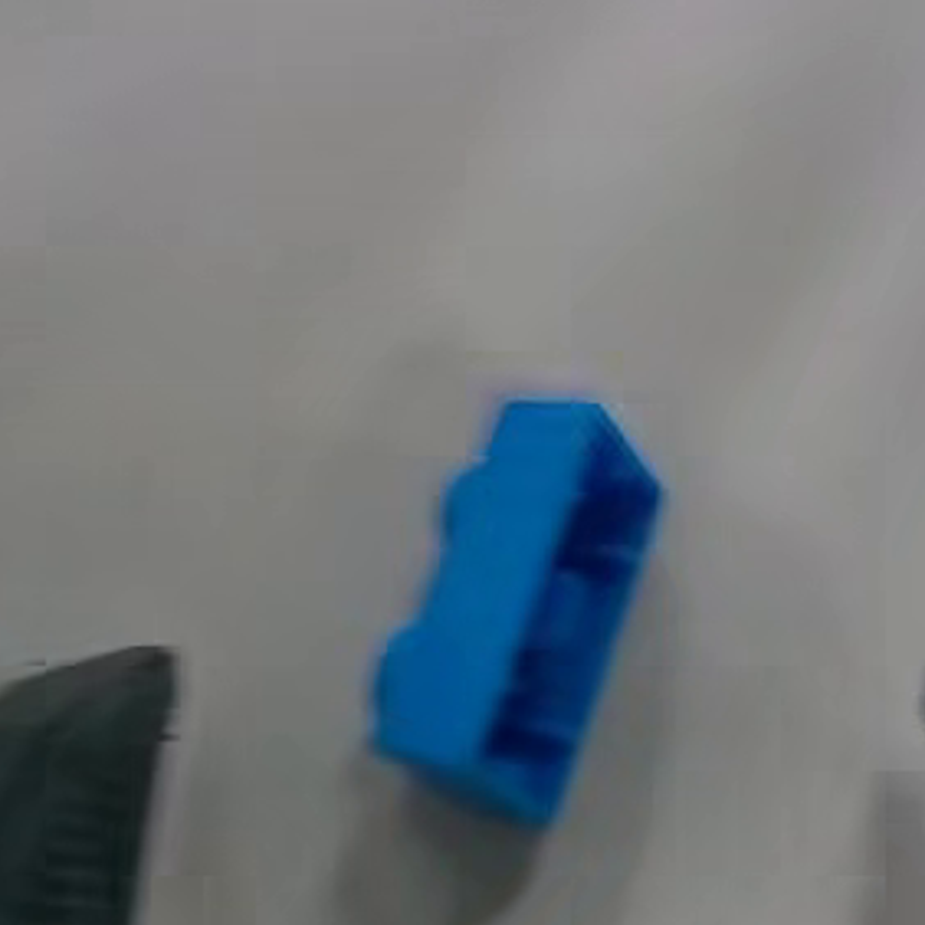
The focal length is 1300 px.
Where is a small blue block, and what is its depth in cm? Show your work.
Position in the image: (483, 693)
Opposite edges: (448, 788), (594, 404)
Size in the image = √((594 - 448)² + (788 - 404)²) = 411 px
True size ≈ 3.4 cm
Distance = focal length × true size / size in the image = 1300 × 3.4 / 411 = 10.8 cm
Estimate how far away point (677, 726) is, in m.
0.108
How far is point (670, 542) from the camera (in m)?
0.113
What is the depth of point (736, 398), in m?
0.118
